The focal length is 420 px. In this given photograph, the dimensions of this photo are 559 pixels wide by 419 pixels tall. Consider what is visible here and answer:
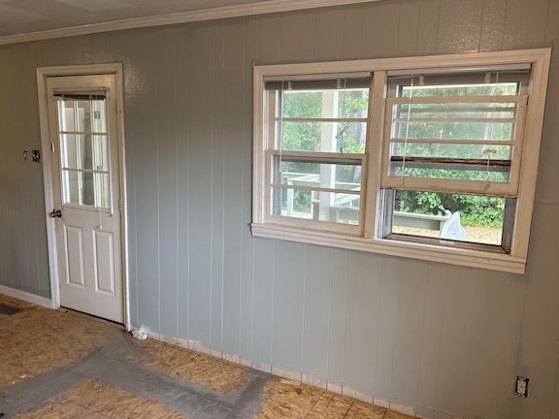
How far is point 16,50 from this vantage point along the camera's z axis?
3.60 m

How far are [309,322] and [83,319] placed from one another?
212cm

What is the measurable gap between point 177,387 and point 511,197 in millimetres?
2268

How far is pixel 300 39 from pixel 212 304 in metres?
1.88

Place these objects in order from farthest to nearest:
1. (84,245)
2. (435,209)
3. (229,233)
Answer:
(84,245)
(229,233)
(435,209)

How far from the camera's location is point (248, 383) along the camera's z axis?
9.00 ft

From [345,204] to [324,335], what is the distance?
0.84 m

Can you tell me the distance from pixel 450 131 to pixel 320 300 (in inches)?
49.3

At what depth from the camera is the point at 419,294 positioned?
2346mm

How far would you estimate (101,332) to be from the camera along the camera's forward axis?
3.41 metres

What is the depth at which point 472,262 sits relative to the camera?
219 centimetres

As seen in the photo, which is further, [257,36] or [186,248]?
[186,248]

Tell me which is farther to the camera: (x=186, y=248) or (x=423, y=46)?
(x=186, y=248)

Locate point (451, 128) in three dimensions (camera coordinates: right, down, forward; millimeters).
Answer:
(907, -426, 2185)

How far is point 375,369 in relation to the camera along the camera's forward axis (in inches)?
99.4

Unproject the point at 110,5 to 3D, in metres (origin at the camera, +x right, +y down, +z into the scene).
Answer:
(-1.05, -1.27, 2.58)

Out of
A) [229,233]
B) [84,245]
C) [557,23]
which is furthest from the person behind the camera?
[84,245]

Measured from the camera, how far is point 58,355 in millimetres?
3046

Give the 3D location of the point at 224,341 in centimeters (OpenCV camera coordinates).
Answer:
(-39, 95, 301)

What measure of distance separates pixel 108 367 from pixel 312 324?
147 cm

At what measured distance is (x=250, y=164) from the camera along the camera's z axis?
8.88 feet

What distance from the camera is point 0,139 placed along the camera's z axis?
387 centimetres

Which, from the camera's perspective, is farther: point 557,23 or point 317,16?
point 317,16
